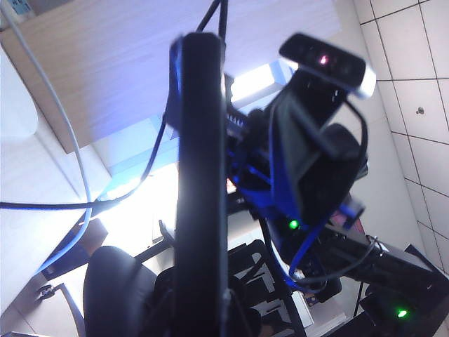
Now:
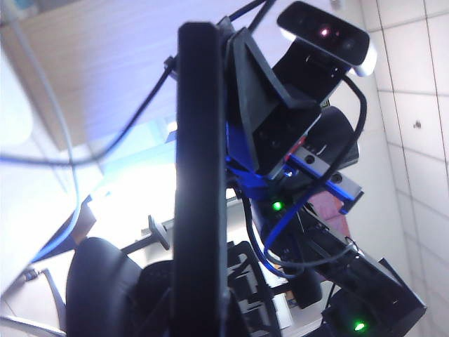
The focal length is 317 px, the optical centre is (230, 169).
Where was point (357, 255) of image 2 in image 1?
moved
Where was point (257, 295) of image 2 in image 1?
[275, 294]
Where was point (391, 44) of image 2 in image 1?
[386, 33]
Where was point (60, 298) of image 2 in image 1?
[78, 311]
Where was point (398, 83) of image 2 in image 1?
[397, 71]
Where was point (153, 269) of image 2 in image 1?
[168, 274]
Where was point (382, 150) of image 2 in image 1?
[387, 140]
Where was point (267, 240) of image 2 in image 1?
moved
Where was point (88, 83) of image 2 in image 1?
[89, 82]
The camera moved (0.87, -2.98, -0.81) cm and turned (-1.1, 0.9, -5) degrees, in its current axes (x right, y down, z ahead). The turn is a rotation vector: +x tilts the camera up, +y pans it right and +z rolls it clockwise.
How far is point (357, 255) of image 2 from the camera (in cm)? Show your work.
In image 1: it moved, so can't triangulate
Depth by eye ≈ 39.1 cm
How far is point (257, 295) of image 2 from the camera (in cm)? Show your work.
In image 1: (275, 294)
Lens distortion: small
With the camera's turn undone = (275, 294) rotated by (1.1, -0.9, 5) degrees = (259, 290)
Disparity in y = 290 − 295 = -5 px, too small to triangulate
Depth by eye ≈ 136.4 cm
